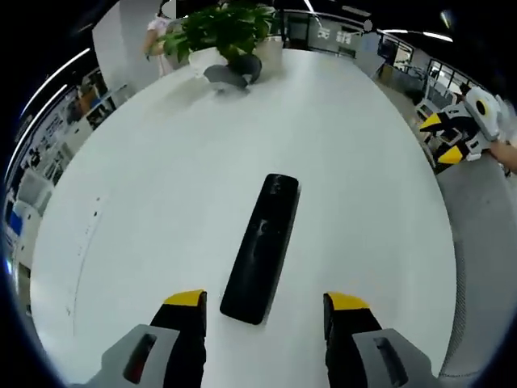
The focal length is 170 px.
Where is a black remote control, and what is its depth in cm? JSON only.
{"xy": [248, 293], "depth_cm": 13.3}
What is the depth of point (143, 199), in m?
0.20
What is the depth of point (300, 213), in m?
0.18
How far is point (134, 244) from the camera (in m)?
0.17
